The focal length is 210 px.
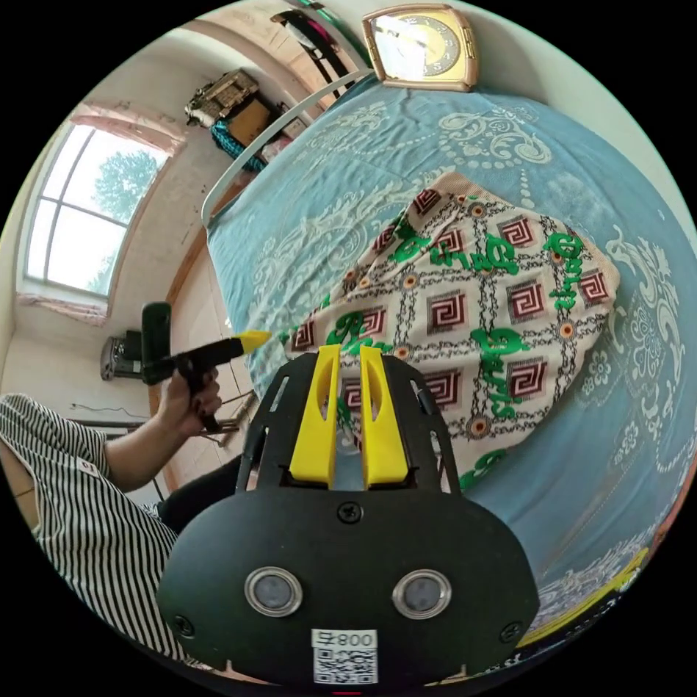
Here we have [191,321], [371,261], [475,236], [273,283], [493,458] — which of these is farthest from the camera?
[191,321]

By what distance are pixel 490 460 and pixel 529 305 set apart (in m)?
0.18

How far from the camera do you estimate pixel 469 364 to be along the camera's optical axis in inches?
8.23

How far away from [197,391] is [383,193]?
447 millimetres

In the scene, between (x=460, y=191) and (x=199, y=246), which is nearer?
(x=460, y=191)

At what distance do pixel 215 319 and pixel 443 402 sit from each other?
216.6 centimetres

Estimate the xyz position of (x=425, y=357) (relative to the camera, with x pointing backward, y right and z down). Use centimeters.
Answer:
(-23.4, 9.1, 1.0)

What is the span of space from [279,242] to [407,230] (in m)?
0.29

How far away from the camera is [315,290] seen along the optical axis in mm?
334

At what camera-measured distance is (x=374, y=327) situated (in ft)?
0.88

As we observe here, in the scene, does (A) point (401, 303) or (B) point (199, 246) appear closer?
(A) point (401, 303)

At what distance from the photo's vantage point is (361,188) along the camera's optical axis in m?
0.34

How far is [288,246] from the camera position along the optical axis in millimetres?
398

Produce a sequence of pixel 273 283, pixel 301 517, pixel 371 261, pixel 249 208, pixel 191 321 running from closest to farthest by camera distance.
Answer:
pixel 301 517 → pixel 371 261 → pixel 273 283 → pixel 249 208 → pixel 191 321

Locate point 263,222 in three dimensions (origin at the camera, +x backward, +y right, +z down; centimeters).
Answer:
(-47.1, -22.7, -33.7)

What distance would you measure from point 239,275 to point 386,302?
405mm

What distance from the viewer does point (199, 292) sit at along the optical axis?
2163 mm

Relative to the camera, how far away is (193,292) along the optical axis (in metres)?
2.29

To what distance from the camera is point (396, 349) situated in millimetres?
251

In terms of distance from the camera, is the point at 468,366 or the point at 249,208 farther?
the point at 249,208

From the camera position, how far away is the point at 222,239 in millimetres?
572

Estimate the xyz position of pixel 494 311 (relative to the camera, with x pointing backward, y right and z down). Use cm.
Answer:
(-20.3, 16.9, -4.4)

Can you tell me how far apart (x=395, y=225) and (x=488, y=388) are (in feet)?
0.84
